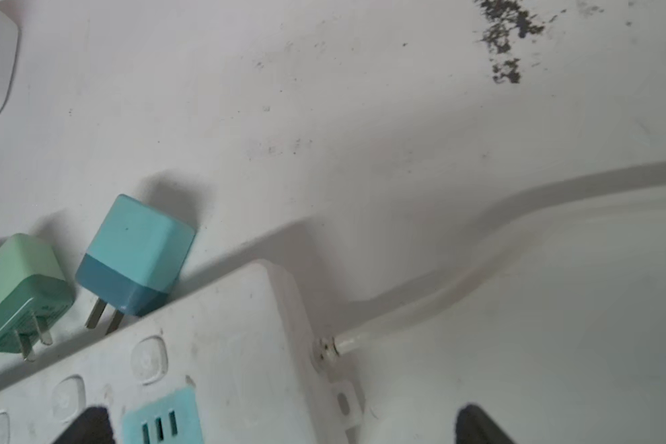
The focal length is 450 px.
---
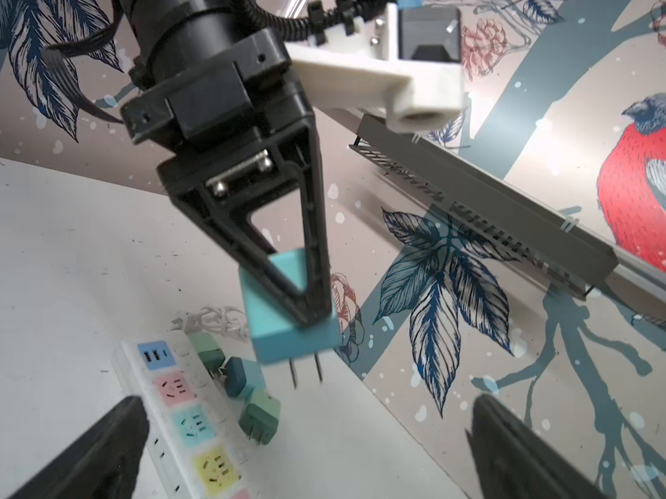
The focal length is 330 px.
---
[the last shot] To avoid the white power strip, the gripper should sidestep right.
